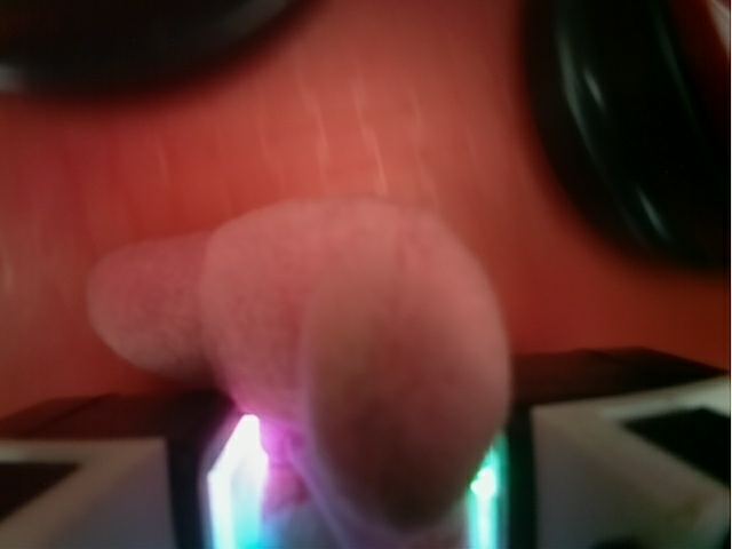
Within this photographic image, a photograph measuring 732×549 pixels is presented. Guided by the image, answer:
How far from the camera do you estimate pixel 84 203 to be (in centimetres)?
6.8

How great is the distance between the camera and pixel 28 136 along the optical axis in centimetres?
6.5

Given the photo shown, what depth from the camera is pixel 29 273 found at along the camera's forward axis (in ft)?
0.22

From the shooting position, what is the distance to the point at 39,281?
6.9cm

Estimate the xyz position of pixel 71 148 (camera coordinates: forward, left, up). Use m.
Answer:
(0.066, 0.051, 0.025)

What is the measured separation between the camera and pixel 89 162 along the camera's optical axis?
0.07 metres

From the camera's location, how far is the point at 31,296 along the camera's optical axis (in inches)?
2.70

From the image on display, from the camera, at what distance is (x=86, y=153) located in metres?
0.07

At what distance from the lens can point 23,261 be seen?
0.07m

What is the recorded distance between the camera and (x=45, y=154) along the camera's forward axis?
6.6cm
